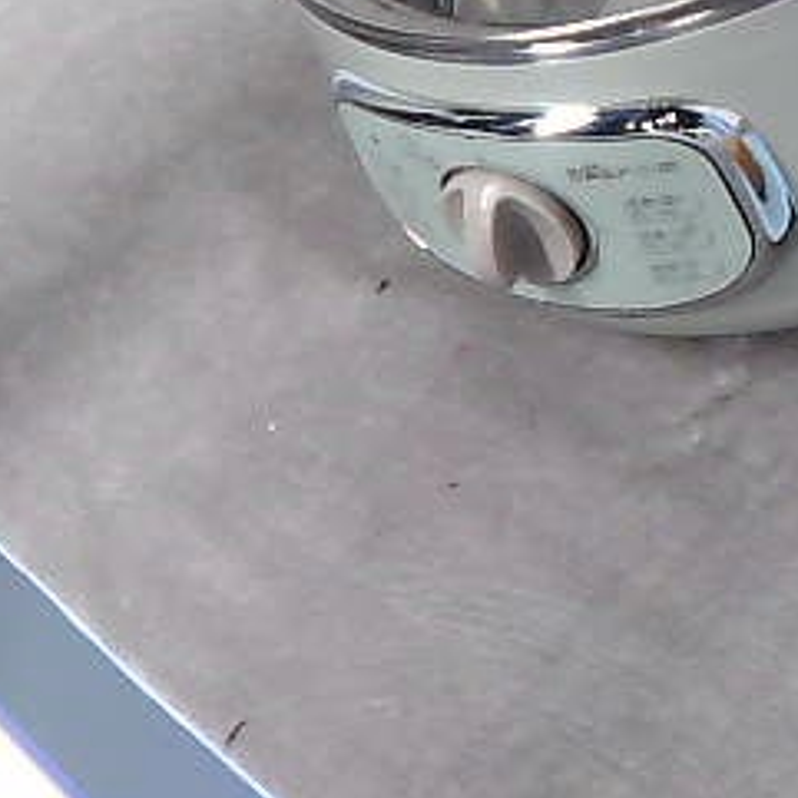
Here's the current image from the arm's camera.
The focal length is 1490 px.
Input: How far back from the lens is the knob seen at x=518, y=233? Roughly is fine. Tell me briefly.
Output: 15 inches.
Input: The knob seen at x=518, y=233 less wide than 1 inch?
Output: no
